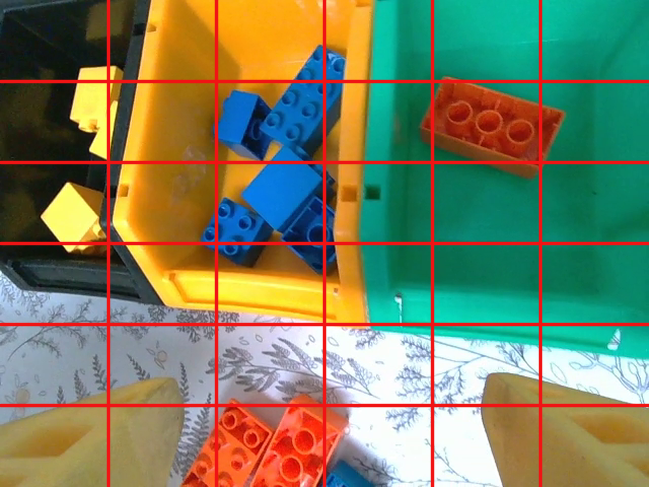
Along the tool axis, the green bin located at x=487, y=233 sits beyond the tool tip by 12.7 cm.
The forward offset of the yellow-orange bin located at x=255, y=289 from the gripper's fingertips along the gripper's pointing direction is 10.6 cm.
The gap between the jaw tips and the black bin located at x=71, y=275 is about 22.5 cm.
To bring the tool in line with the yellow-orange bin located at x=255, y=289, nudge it left.
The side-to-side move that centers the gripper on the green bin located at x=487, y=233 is 8.7 cm right.
